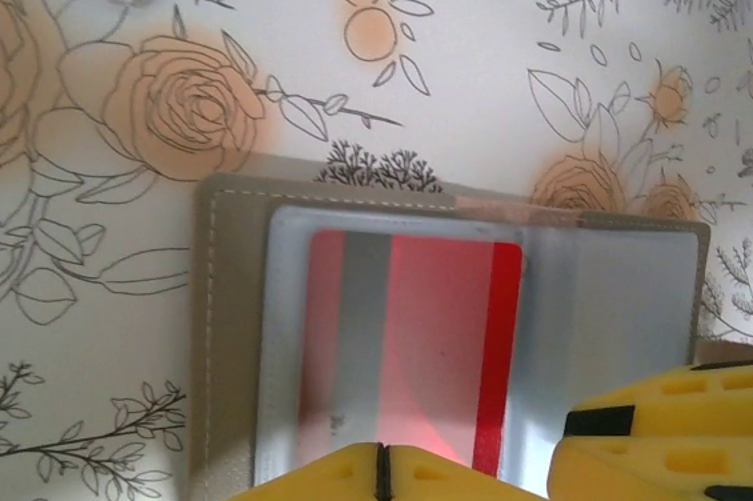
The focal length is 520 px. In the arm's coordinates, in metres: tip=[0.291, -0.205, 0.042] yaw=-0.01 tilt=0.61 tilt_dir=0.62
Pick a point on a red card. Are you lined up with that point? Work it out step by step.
Red card: pixel (436, 345)
Spot straight below the gripper: (341, 435)
Gap right in the picture ≈ 0.024 m
Gap up in the picture ≈ 0.017 m
Picture right, in the arm's axes = (cos(yaw), sin(yaw)) = (cos(-0.01), sin(-0.01)) = (1.000, -0.010)
Picture up, in the arm's axes = (-sin(yaw), cos(yaw)) = (0.010, 1.000)
Move = gap right · picture right + gap up · picture up = 0.024 · (1.000, -0.010) + 0.017 · (0.010, 1.000) = (0.024, 0.017) m
Goal = tip + move = (0.291, -0.205) + (0.024, 0.017) = (0.315, -0.188) m
Distance to move = √(0.024² + 0.017²) = 0.029 m
Lined up (within 0.02 m)? 0.029 ≥ 0.02, so no
